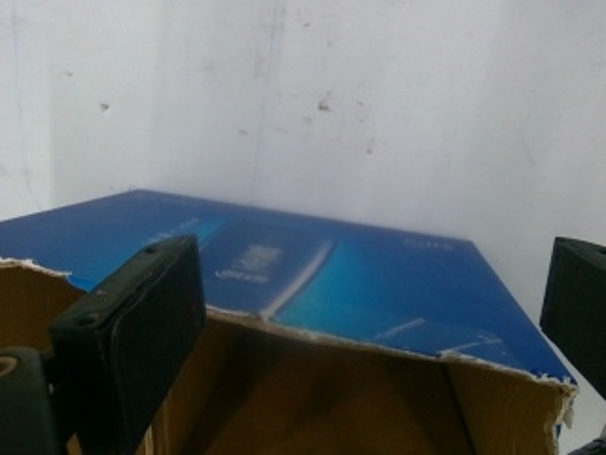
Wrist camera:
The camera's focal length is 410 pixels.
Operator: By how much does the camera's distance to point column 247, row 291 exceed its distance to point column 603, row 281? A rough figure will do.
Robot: 86 millimetres more distance.
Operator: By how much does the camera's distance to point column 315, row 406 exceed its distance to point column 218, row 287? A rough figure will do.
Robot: 81 millimetres more distance.
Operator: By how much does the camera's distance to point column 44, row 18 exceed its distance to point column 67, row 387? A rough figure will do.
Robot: 227 millimetres more distance.
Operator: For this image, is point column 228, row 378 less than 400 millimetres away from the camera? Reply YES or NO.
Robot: YES
